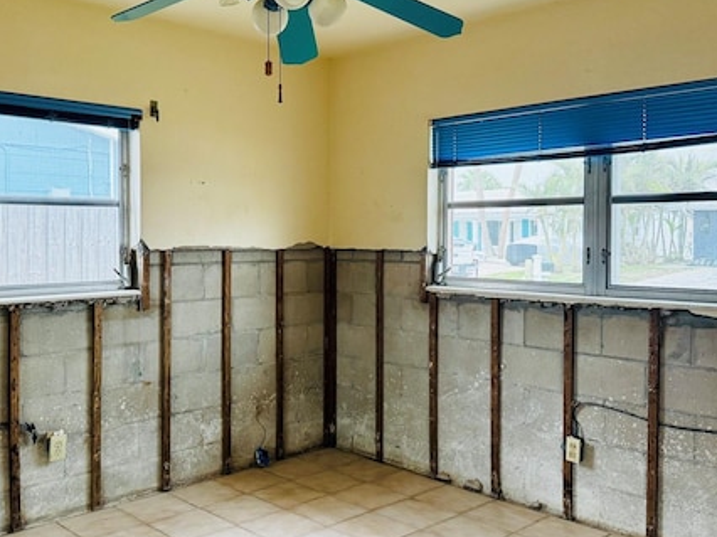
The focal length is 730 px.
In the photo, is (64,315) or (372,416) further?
(372,416)

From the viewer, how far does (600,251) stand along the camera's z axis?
144 inches

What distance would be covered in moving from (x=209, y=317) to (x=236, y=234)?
0.52m

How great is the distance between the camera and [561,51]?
3689mm

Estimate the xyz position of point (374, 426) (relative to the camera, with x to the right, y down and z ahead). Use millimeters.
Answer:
(93, 983, 4601)

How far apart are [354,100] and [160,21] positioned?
1.35 meters

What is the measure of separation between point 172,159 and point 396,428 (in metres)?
2.08

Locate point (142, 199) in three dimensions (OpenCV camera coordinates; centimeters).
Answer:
(-116, -37, 381)

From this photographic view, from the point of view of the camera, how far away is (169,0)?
2.36 meters

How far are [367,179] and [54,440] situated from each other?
236 cm

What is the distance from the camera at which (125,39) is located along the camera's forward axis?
3.70 m

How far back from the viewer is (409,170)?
4.37 metres

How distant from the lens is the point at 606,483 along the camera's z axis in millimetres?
3641

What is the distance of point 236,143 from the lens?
168 inches

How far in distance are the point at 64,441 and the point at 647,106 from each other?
320 centimetres

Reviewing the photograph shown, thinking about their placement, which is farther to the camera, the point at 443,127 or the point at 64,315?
the point at 443,127

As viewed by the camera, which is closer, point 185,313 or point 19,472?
point 19,472

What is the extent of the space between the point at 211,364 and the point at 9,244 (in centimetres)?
134

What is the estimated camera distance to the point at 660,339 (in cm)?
344

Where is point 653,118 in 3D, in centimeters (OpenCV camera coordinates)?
(133, -68, 341)

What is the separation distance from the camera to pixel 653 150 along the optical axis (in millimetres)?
3435
